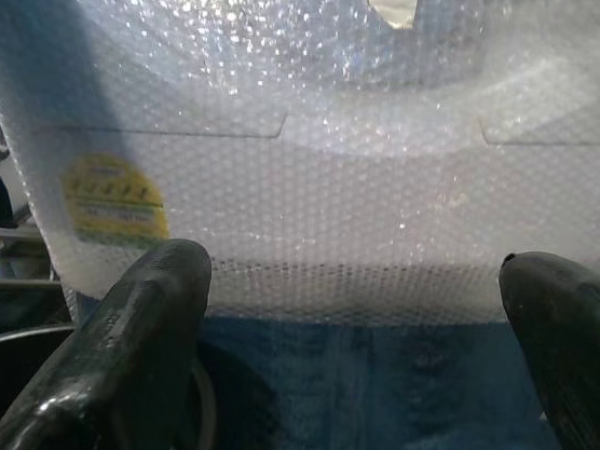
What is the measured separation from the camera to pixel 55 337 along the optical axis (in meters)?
0.397

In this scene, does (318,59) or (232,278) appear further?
(232,278)

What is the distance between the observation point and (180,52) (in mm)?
275

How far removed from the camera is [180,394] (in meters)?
0.080

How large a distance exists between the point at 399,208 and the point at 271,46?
142 mm

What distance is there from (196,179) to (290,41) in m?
0.116

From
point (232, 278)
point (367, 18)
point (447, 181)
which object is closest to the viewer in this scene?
point (367, 18)

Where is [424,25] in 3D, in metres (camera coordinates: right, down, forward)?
(0.076, -0.122, 0.260)

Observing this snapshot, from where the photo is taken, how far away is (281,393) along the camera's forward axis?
425mm

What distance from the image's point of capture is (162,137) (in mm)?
300

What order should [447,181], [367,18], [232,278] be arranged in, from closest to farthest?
[367,18] < [447,181] < [232,278]

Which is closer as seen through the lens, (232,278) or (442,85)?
(442,85)

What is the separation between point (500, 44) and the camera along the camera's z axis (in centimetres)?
26.7

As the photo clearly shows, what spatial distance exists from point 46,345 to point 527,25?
0.453 meters

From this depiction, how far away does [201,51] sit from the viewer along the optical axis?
274mm

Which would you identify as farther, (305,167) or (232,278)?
(232,278)

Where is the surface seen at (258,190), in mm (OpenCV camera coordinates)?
(-29, -25, 315)

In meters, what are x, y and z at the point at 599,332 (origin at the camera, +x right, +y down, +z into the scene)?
(0.046, 0.017, 0.065)

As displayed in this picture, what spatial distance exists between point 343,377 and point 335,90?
26.6cm

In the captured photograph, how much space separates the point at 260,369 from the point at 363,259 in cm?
15.9

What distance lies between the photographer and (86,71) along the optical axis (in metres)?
0.283

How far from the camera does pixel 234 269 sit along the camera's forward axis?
1.166 feet

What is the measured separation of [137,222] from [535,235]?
0.310 m
